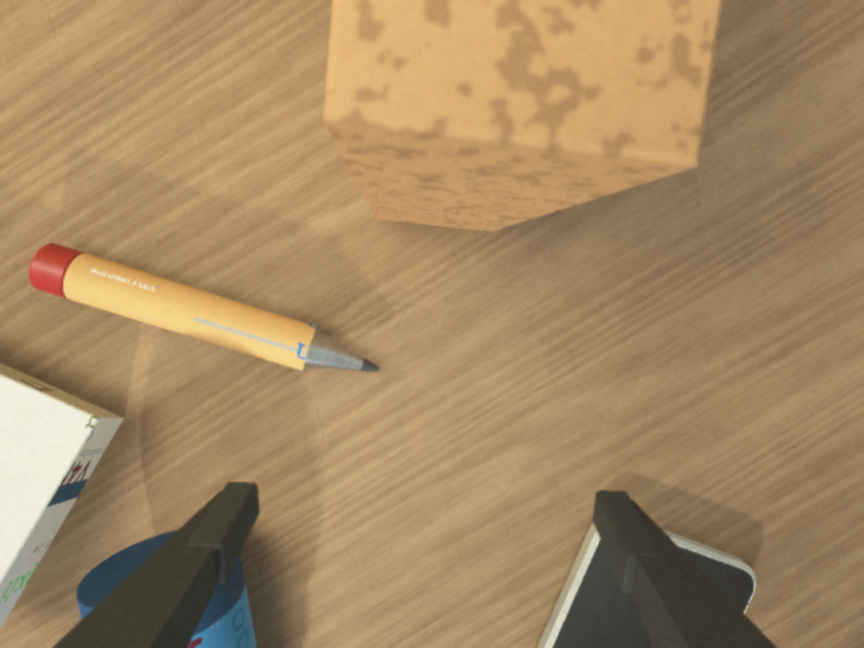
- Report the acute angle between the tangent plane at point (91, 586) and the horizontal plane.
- 90°
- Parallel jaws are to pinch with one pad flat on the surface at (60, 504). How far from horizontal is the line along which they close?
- 0°
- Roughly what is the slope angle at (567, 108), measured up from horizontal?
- 0°
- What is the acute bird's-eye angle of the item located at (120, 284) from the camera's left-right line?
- 18°
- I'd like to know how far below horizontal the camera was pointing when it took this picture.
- 83°
